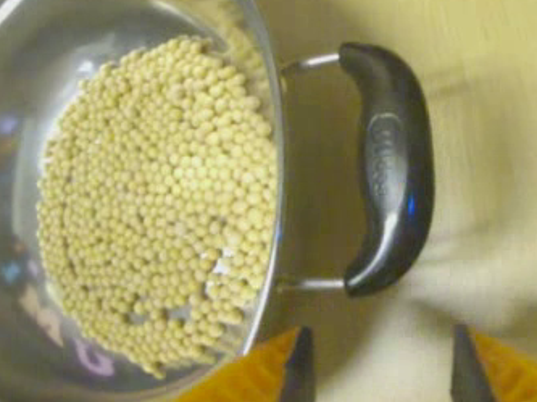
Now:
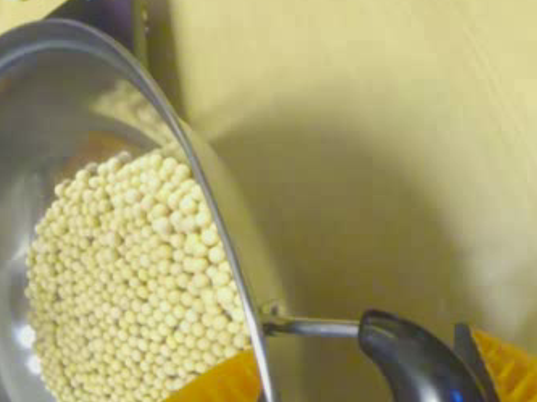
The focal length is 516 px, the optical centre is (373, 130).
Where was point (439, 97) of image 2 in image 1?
[90, 284]
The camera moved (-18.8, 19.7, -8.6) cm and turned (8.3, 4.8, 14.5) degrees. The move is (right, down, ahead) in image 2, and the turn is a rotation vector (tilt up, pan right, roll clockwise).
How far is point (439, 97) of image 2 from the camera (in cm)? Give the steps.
Match in image 1: (90, 284)
Lens distortion: too large to triangulate
Depth by eye ≈ 30.7 cm
